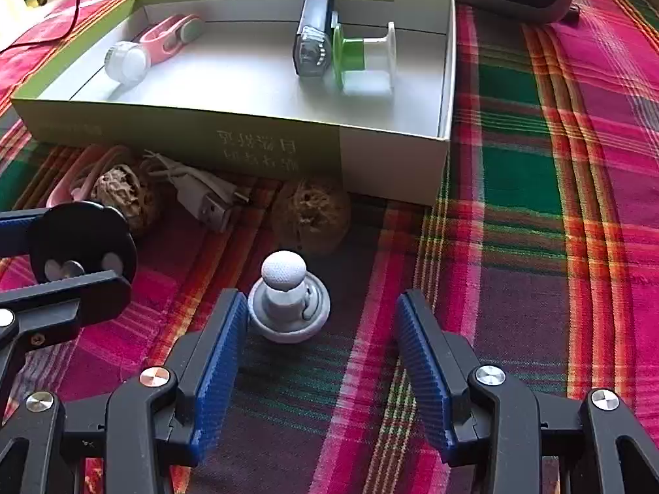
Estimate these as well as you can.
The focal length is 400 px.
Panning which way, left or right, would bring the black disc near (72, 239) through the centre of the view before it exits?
left

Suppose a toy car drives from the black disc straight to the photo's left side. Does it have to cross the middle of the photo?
no

